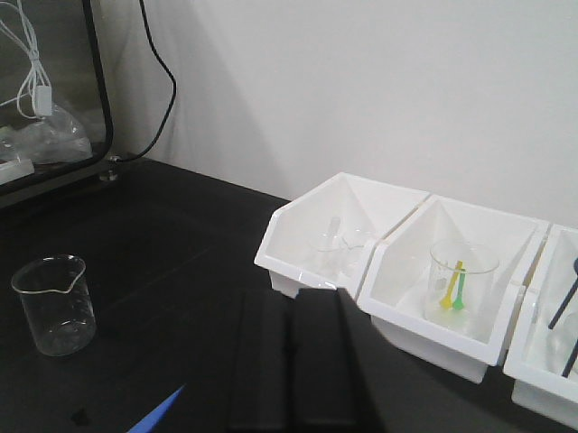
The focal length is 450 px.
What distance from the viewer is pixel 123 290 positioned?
25.85 inches

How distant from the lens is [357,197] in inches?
29.47

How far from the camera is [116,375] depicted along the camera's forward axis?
0.509m

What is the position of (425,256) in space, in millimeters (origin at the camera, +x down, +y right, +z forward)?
(78, 197, 648)

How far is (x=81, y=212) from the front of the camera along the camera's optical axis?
89.4 centimetres

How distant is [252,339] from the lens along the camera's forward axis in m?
0.094

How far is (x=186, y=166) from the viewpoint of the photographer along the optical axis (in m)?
1.102

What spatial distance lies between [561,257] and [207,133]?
2.406 feet

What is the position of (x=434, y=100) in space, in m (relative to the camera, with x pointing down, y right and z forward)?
(-0.156, 0.220, 0.679)

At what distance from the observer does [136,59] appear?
1070 mm

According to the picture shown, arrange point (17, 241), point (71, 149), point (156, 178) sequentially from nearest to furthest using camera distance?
point (17, 241)
point (71, 149)
point (156, 178)

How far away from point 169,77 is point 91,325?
64.2 cm

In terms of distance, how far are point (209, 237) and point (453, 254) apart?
0.410 meters

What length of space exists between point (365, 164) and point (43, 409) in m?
0.584

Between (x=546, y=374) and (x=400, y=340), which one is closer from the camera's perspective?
(x=546, y=374)

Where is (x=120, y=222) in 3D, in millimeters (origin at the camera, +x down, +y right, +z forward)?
(37, -324, 853)

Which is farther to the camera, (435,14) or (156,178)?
(156,178)

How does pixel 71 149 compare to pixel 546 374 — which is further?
pixel 71 149

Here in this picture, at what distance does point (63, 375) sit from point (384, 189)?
511 millimetres

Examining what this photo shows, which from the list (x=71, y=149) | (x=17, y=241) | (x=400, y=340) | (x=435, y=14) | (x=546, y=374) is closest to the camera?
(x=546, y=374)

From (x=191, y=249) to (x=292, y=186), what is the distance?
0.258 metres

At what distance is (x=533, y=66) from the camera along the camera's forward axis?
588mm

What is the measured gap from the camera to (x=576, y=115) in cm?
57.6
